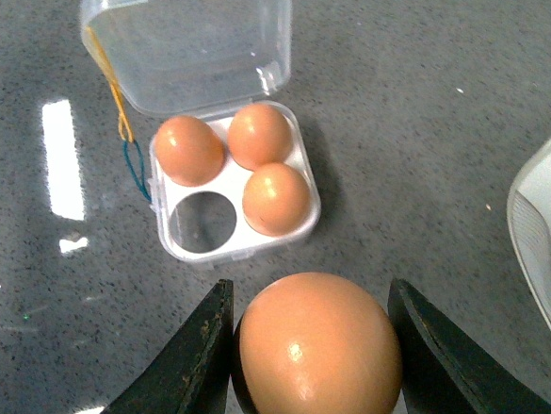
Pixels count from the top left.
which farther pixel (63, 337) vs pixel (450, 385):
Pixel (63, 337).
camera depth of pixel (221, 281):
9.5 cm.
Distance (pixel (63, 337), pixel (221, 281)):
19.8 cm.
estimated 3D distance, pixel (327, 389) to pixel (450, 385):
2.3 cm.
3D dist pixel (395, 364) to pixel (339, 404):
1.6 cm.
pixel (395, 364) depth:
8.1 cm.
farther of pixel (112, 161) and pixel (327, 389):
Pixel (112, 161).
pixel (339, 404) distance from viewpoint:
7.3 cm.
